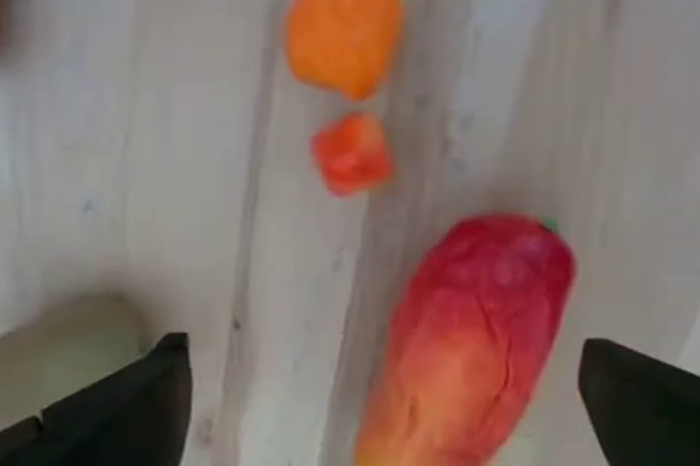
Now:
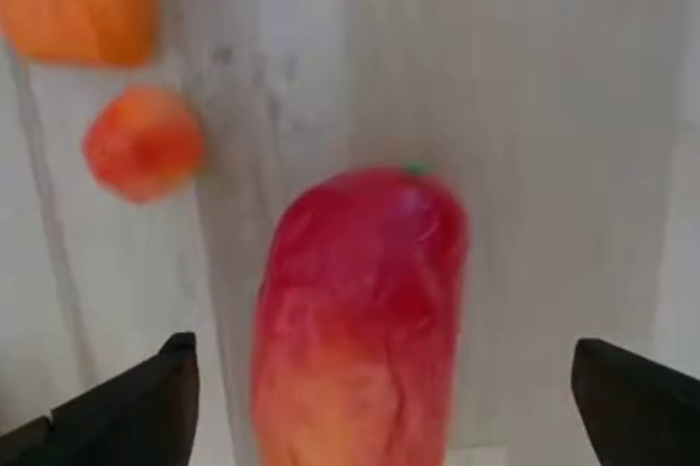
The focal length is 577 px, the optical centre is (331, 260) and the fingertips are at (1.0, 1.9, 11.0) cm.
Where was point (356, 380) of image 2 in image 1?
[478, 362]
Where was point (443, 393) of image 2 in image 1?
[532, 385]
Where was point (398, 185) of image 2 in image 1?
[538, 234]
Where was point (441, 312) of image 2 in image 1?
[547, 328]
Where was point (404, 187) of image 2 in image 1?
[541, 237]
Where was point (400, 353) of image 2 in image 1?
[513, 350]
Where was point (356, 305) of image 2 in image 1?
[492, 310]
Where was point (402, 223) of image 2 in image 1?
[537, 262]
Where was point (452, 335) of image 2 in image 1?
[549, 346]
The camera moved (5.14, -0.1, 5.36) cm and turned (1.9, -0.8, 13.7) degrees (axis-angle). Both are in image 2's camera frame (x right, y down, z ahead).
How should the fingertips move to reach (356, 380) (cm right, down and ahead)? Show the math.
In image 1: (478, 362)
Lens distortion: small
Without the rotation = (478, 362) rotated by (-1.9, 0.8, -13.7) degrees = (510, 343)
Parallax in x = 510 - 356 = 154 px
Pixels from centre = 510 - 331 = 179 px
Depth = (focal length · move right - pixels from centre · move ahead) / parallax = (577 · 5.14 - 179 · 5.36) / 154 = (2965.78 - 959.44) / 154 = 2006.34 / 154 = 13.0 cm
Right of the camera = (x - centre x) · depth / focal length = (356 - 331) · 13.0 / 577 = 0.6 cm
Down from the camera = (y - centre y) · depth / focal length = (380 - 260) · 13.0 / 577 = 2.7 cm
Offset = (right, down, depth) - fingertips = (0.6, 2.7, 13.0) - (1.0, 1.9, 11.0) = (-0.4, 0.8, 2.0) cm
Would the fingertips close on that exact spot? no
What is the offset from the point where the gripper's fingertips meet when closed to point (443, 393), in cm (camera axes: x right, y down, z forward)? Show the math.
In image 1: (532, 385)
Lens distortion: small
Without the rotation = (532, 385) rotated by (-1.9, 0.8, -13.7) degrees = (569, 353)
Parallax in x = 569 - 443 = 126 px
Pixels from centre = 569 - 331 = 238 px
Depth = (focal length · move right - pixels from centre · move ahead) / parallax = (577 · 5.14 - 238 · 5.36) / 126 = (2965.78 - 1275.68) / 126 = 1690.1 / 126 = 13.4 cm
Right of the camera = (x - centre x) · depth / focal length = (443 - 331) · 13.4 / 577 = 2.6 cm
Down from the camera = (y - centre y) · depth / focal length = (393 - 260) · 13.4 / 577 = 3.1 cm
Offset = (right, down, depth) - fingertips = (2.6, 3.1, 13.4) - (1.0, 1.9, 11.0) = (1.6, 1.2, 2.4) cm
Would the fingertips close on that exact spot? no
